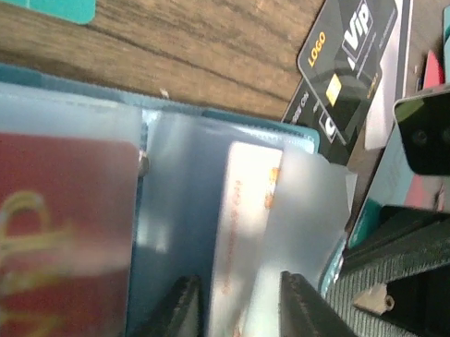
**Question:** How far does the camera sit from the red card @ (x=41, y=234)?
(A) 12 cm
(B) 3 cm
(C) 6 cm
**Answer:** C

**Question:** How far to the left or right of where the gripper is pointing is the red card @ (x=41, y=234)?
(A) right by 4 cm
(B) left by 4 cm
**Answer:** B

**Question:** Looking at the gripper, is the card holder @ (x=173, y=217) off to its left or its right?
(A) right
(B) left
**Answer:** B

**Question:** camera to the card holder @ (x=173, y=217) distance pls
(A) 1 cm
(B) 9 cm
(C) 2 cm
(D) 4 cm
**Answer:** B

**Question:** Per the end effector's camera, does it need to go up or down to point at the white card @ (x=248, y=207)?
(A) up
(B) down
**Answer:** A

